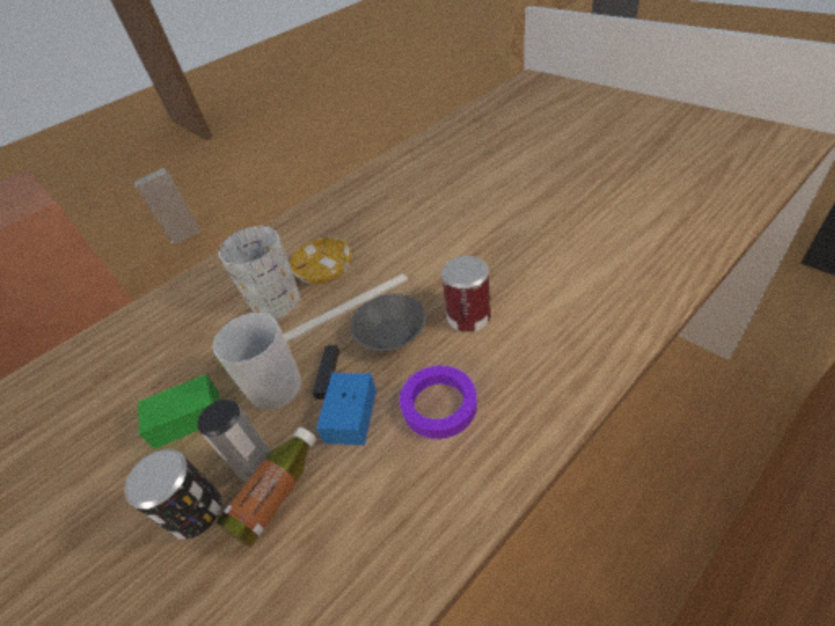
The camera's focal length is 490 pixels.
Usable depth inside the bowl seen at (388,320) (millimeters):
29
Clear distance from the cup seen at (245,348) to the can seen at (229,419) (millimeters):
62
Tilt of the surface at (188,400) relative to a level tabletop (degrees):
0
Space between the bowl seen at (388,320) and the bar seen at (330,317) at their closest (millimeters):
45
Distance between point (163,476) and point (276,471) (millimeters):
130
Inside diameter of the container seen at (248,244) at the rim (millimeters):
99
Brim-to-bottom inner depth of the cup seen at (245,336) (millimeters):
122
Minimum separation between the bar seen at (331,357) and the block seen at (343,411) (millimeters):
14
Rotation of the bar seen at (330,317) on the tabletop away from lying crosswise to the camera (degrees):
32
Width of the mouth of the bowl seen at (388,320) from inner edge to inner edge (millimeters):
119
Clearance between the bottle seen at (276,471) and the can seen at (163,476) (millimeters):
23
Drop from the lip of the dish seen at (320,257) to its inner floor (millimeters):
24
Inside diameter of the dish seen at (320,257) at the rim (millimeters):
121
